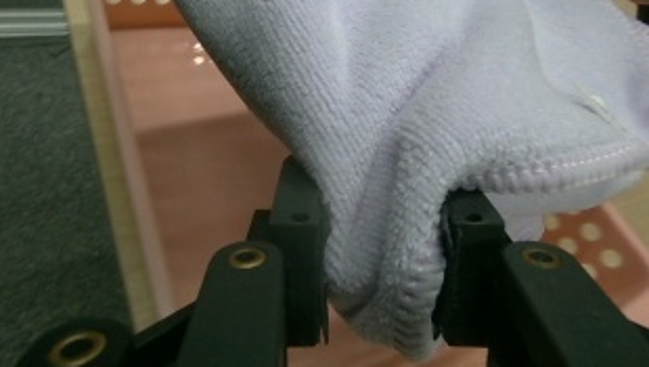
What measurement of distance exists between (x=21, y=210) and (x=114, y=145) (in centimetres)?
85.7

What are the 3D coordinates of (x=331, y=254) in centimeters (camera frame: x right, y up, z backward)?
(0.1, -1.4, -9.0)

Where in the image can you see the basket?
(614, 252)

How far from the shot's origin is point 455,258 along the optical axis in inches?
3.13

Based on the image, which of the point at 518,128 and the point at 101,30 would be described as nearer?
the point at 518,128

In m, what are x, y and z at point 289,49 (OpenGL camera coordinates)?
(-0.007, 0.028, -0.095)

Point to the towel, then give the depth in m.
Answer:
(426, 63), 0.099 m

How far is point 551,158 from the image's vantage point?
0.09 metres

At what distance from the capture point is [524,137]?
8.9 cm

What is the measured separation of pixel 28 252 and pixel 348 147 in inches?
36.22

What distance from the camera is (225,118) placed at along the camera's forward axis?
0.28 m

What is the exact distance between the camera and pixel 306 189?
0.293ft

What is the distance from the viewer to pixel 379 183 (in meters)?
0.09

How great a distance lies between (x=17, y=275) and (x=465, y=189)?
921mm

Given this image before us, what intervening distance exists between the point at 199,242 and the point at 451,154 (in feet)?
0.59

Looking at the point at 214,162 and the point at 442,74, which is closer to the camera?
the point at 442,74

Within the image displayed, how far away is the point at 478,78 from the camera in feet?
0.31

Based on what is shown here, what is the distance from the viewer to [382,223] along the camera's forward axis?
0.293 feet
